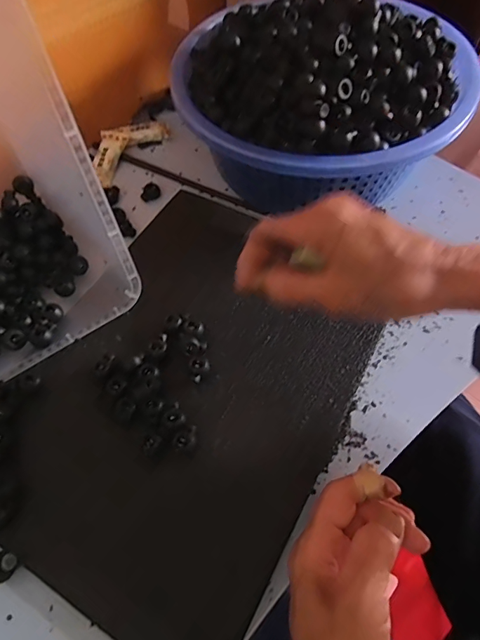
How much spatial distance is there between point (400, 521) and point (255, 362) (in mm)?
149

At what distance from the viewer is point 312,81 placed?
12.62 inches

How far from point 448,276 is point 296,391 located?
5.78 inches

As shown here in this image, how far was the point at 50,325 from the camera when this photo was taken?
33.6 centimetres

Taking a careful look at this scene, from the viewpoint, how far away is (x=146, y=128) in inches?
19.11

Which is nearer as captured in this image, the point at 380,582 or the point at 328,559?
the point at 380,582

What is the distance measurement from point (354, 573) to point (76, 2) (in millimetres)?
518

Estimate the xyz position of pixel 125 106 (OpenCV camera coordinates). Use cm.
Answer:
(-14.0, -26.0, 49.9)

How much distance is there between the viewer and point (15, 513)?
267mm

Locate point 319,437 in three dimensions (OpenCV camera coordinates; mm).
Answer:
(59, 88, 306)

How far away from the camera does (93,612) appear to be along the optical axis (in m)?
0.244

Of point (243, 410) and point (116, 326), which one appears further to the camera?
point (116, 326)

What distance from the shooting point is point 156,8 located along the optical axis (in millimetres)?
459

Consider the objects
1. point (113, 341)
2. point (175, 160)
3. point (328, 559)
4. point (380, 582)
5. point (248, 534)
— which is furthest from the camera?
point (175, 160)

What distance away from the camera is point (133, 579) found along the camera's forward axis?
0.845ft

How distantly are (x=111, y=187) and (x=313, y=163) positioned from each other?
236mm

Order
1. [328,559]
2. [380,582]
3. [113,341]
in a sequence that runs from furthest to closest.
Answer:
[113,341], [328,559], [380,582]

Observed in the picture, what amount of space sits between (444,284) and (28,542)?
29.2cm

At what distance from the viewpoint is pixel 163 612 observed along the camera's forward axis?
249mm

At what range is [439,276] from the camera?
0.210m

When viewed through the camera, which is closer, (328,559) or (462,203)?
(328,559)

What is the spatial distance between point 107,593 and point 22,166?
354 mm

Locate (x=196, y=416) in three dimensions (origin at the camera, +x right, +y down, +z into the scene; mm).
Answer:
(-33, 73, 309)
